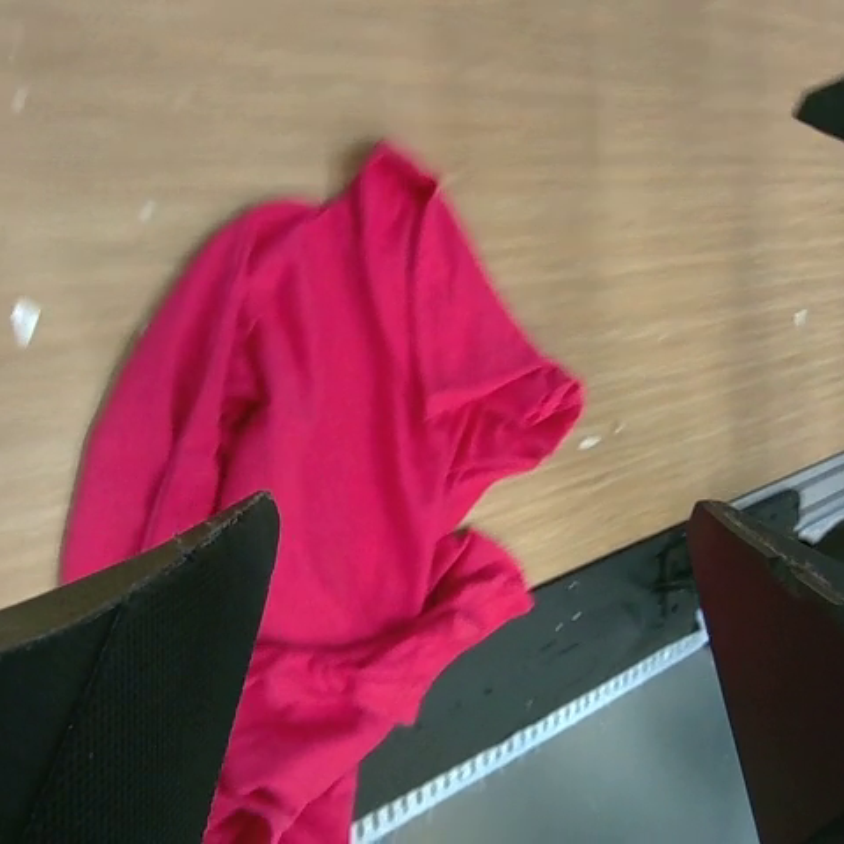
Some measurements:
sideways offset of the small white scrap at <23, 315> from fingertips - 0.199 meters to the left
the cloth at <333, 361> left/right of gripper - left
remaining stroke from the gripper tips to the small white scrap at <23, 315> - 0.141 meters
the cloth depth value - 0.362 meters
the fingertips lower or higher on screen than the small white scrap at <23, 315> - lower
